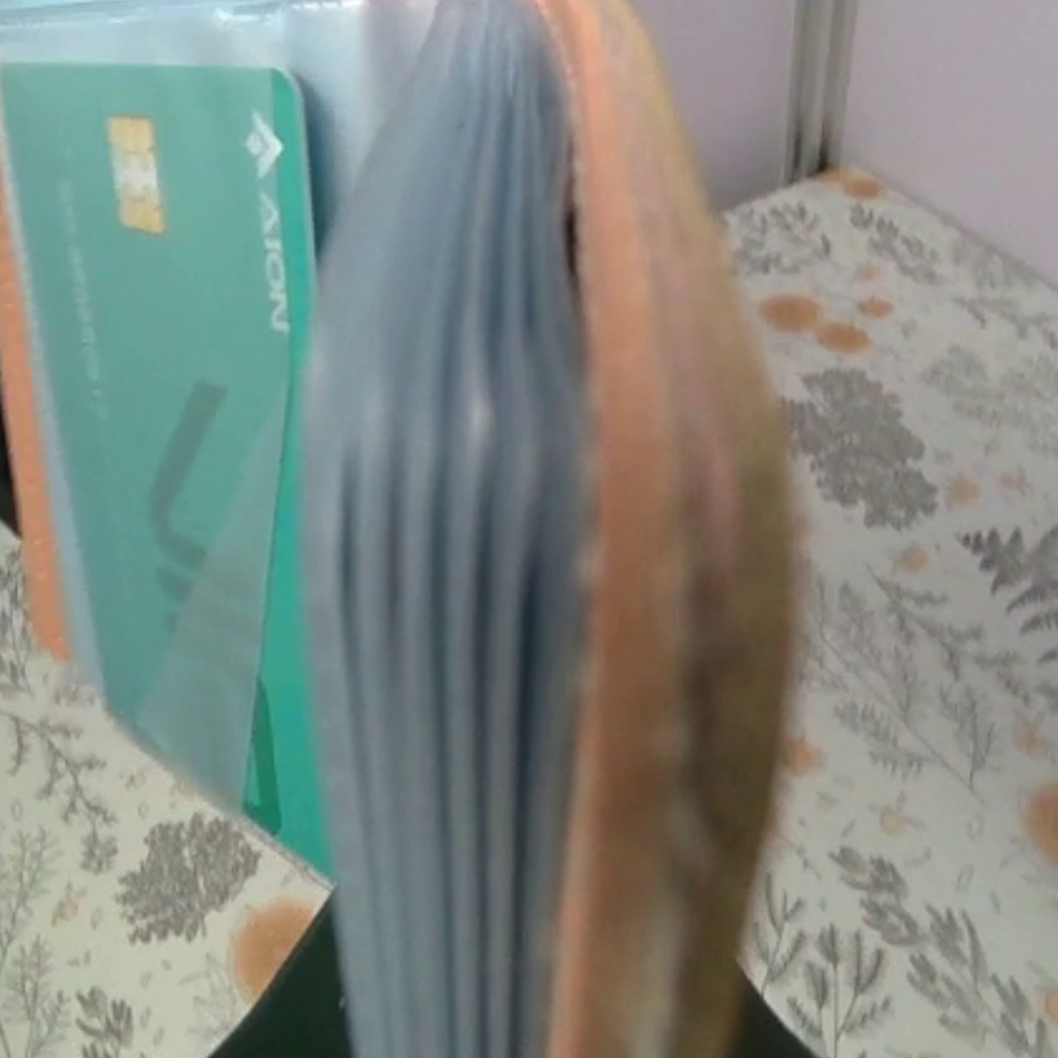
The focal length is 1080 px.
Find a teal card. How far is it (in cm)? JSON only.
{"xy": [159, 154], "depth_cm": 10.3}
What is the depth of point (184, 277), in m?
0.106
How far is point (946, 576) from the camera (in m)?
0.543
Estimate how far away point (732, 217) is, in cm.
78.7
